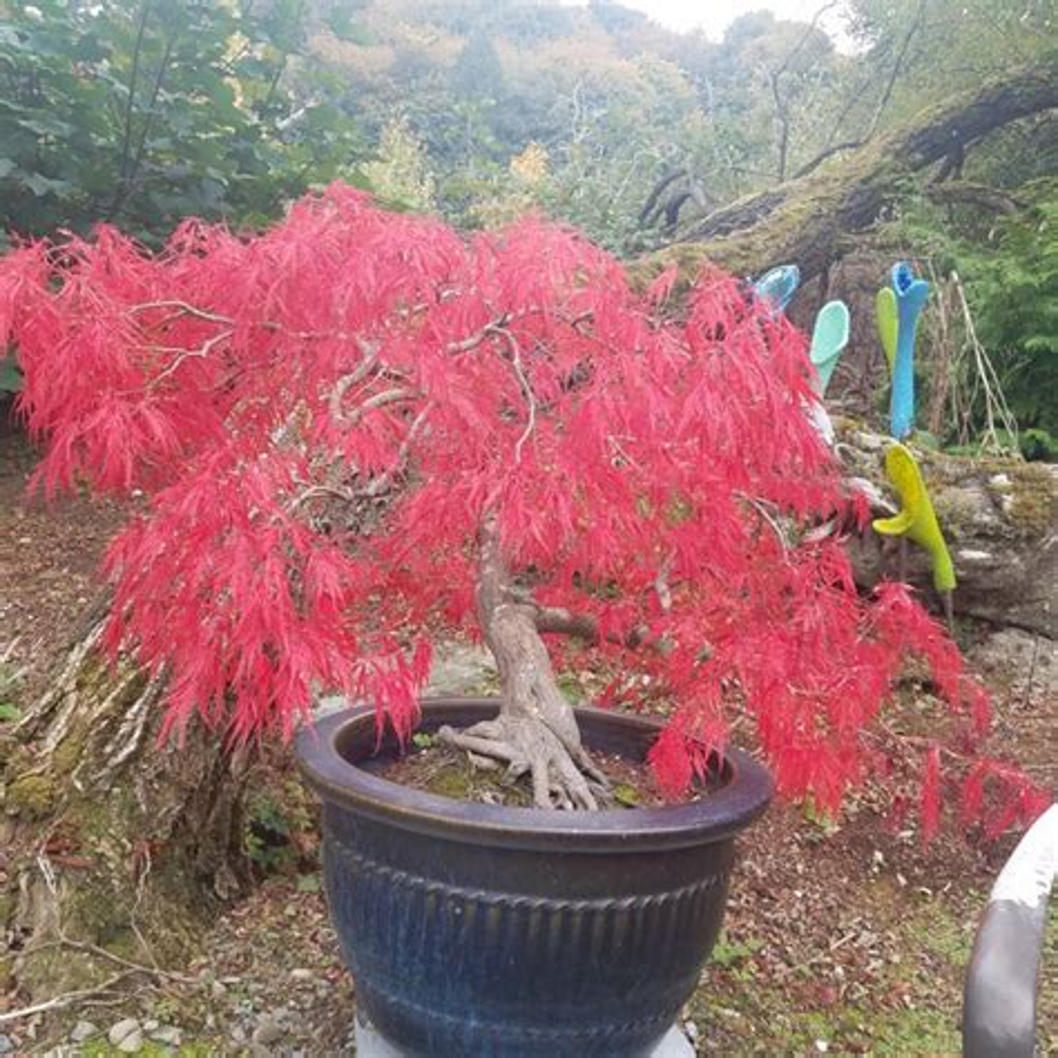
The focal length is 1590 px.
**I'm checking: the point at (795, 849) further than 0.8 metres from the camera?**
Yes

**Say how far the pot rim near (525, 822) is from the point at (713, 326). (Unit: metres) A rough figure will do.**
0.48

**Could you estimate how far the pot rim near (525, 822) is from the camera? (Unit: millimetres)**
1397

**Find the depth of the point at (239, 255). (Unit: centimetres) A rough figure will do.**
146

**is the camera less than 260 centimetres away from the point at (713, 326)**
Yes

